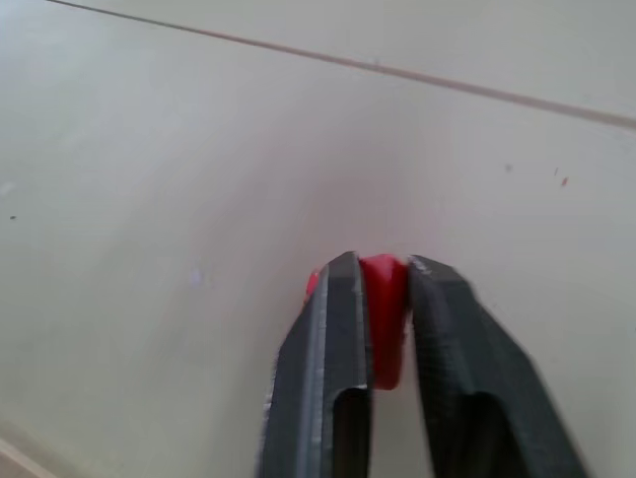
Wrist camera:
- farther target (the point at (583, 119), the red letter block at (385, 311)): The point at (583, 119).
- farthest of the point at (234, 39) and the point at (100, 259): The point at (234, 39).
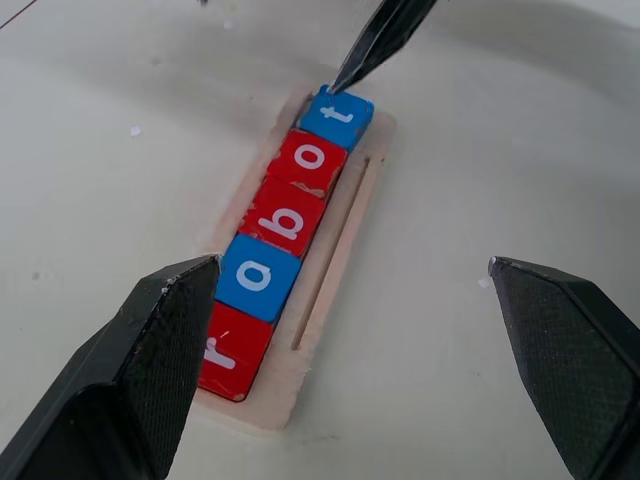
- farther target (the tray at (335, 262), the point at (235, 465)): The tray at (335, 262).
- farthest of the point at (260, 42) and the point at (290, 189): The point at (260, 42).
